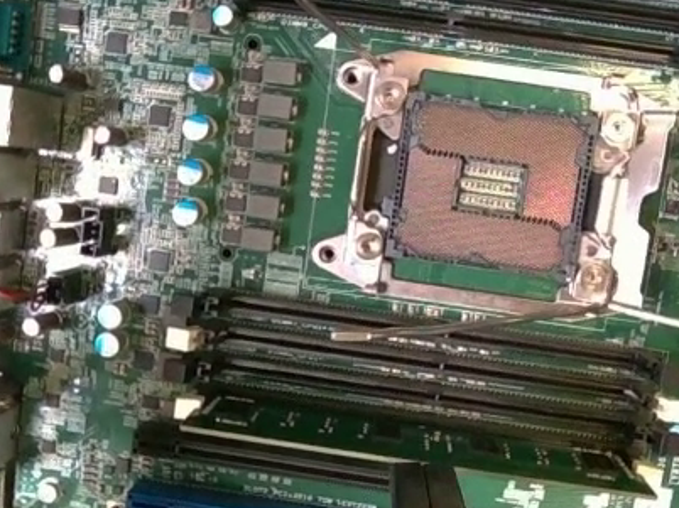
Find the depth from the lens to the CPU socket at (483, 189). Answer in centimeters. Around 20.8 centimeters
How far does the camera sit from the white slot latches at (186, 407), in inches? Around 7.8 inches
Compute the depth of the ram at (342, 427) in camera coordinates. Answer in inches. Around 7.9 inches
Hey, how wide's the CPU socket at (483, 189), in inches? Around 3.4 inches
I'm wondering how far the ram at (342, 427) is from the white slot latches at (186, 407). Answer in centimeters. Around 4.7 centimeters
